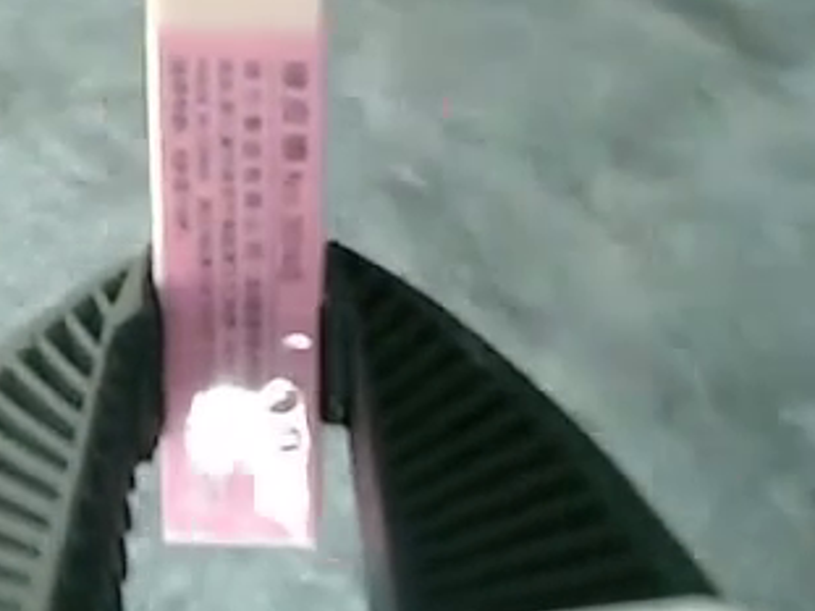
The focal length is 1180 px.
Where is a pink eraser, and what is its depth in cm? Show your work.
Location: (234, 192)
Endpoints: (154, 243), (327, 239)
Span in pixels = √((327 − 154)² + (243 − 239)²) = 173 px
True span ≈ 1.8 cm
Depth = focal length × true span ÷ span in pixels = 1180 × 1.8 ÷ 173 = 12.3 cm
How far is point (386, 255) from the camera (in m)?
0.23
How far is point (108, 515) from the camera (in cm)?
10.1
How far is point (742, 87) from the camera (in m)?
0.21
